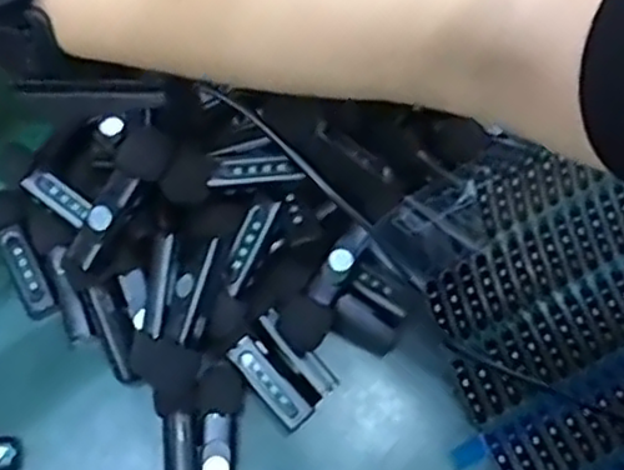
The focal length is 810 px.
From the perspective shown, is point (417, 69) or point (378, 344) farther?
point (378, 344)

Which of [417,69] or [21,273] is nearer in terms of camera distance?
[417,69]

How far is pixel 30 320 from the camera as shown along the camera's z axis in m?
0.366

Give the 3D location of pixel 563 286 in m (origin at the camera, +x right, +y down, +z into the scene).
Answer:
(0.114, 0.023, 0.383)

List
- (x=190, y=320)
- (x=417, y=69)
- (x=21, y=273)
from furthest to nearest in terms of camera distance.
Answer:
(x=21, y=273)
(x=190, y=320)
(x=417, y=69)

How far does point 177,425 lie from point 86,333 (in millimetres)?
59

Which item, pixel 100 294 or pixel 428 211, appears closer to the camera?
pixel 100 294

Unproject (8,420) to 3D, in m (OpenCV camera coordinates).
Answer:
(-0.138, 0.084, 0.360)

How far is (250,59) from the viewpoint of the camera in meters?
0.258

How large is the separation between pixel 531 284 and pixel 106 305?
0.190 m

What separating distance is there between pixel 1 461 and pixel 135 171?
136 millimetres

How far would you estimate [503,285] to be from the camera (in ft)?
1.220

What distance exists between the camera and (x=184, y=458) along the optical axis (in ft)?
1.119

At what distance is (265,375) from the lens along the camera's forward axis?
0.357 m

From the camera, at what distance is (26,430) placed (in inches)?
14.17

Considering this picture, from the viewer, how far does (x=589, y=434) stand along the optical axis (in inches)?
14.67

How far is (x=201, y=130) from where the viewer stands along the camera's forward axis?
0.350 metres

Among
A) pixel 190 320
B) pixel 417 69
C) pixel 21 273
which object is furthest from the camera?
pixel 21 273

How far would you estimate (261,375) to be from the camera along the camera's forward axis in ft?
1.172

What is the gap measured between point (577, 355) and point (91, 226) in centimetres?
22.4

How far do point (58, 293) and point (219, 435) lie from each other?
0.323 feet

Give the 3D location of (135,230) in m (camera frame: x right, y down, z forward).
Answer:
(-0.076, -0.002, 0.344)

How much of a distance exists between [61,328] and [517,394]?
207 millimetres
